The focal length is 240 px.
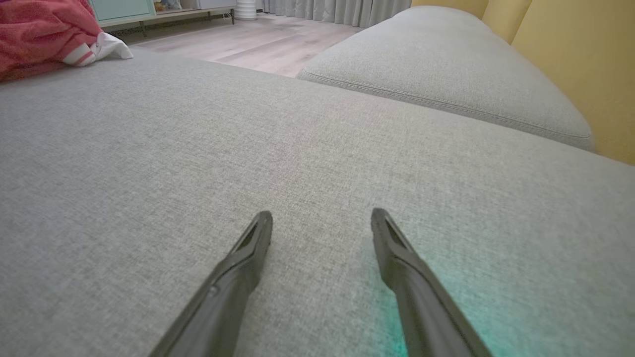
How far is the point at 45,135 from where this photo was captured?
0.517 ft

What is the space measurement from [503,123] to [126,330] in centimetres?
50.0

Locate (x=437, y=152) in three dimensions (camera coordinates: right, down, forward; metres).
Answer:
(0.084, -0.032, 0.171)

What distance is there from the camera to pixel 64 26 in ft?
0.765

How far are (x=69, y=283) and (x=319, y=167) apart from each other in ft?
0.401

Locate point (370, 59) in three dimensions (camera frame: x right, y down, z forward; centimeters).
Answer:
(10.2, -27.1, 47.1)

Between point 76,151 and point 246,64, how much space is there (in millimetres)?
1687

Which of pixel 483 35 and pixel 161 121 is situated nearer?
pixel 161 121

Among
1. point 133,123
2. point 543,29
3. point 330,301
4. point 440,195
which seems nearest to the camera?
point 330,301

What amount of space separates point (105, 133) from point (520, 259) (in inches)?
9.91

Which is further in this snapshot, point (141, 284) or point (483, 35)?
point (483, 35)

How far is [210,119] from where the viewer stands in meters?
0.181

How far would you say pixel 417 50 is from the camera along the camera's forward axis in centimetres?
51.6

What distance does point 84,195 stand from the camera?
0.120m

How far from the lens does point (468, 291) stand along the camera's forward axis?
0.315 ft

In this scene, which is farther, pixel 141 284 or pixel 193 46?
pixel 193 46

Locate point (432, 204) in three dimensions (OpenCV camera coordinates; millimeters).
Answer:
(61, 3, 130)

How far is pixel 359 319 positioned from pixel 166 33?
9.272 ft

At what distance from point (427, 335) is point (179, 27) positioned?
3.119 meters

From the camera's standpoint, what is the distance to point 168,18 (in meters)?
2.227

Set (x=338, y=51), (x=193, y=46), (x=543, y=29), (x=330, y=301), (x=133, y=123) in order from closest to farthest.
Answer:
(x=330, y=301) → (x=133, y=123) → (x=338, y=51) → (x=543, y=29) → (x=193, y=46)

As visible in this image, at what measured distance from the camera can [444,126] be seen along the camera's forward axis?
21.0 centimetres

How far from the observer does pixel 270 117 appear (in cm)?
18.9
